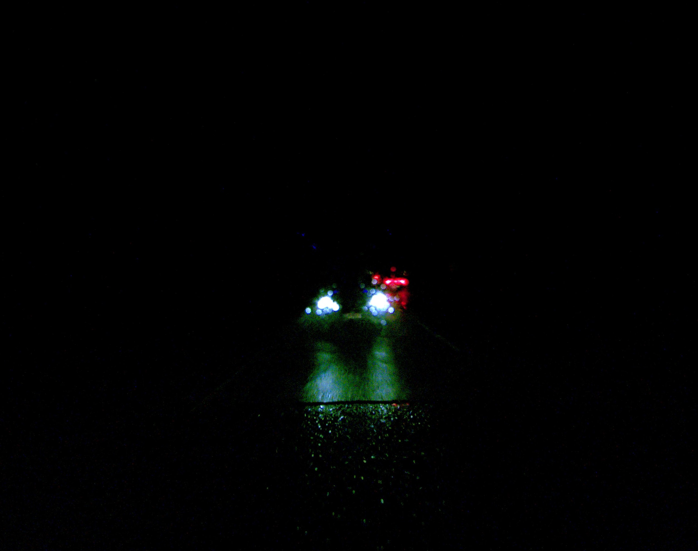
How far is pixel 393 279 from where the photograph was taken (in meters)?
20.2

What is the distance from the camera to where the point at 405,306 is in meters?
12.6

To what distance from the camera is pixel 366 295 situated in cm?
717

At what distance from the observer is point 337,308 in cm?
641

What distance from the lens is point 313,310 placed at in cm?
1114

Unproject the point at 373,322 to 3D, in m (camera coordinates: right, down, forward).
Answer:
(0.60, 1.17, 6.48)

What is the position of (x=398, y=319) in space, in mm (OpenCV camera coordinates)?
(1745, 1517, 8936)

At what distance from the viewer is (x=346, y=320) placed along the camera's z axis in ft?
20.8

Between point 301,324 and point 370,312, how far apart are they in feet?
10.4

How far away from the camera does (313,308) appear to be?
1162 cm

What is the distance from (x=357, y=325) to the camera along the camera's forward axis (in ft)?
21.0

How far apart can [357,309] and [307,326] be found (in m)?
2.50

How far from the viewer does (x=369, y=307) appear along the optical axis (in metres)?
6.42

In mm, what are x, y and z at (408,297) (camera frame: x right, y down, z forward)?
(3889, 1302, 16519)
